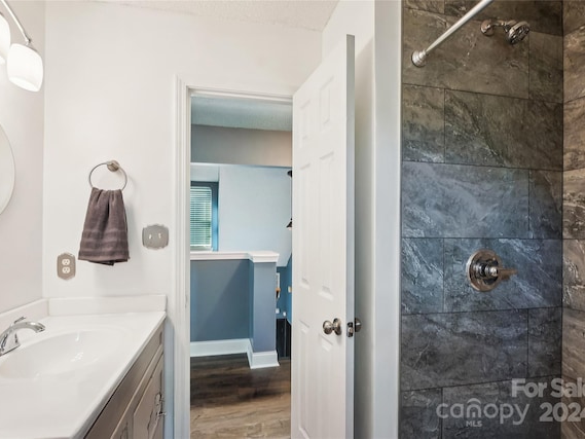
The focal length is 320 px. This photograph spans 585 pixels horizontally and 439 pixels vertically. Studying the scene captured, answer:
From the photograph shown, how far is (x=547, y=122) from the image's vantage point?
1440 mm

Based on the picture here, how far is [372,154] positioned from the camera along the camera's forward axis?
126 cm

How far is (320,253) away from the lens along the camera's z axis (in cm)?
146

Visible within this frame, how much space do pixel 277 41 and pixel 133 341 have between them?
170 cm

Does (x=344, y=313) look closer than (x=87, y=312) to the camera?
Yes

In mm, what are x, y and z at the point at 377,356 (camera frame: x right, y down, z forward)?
(333, 536, 1239)

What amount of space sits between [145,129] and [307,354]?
4.77ft

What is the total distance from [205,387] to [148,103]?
2201mm

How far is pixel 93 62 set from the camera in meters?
1.61

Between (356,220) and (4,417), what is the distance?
49.5 inches

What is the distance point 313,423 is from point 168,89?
186cm

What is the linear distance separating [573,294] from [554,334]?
0.66 ft

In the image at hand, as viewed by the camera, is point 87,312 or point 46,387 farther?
point 87,312

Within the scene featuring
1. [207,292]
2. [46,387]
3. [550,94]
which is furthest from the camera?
[207,292]

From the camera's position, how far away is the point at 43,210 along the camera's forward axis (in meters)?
1.55

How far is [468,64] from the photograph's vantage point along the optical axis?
1355 millimetres

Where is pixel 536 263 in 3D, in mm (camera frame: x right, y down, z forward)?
(1088, 198, 1422)

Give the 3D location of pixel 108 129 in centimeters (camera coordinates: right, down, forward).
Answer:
(-96, -47, 163)

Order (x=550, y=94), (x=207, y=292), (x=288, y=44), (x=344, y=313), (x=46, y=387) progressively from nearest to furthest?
(x=46, y=387) < (x=344, y=313) < (x=550, y=94) < (x=288, y=44) < (x=207, y=292)

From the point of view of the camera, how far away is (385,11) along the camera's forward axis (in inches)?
49.5

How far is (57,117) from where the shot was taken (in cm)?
157

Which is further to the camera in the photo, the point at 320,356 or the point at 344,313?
the point at 320,356

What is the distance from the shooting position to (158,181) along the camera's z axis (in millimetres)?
1682
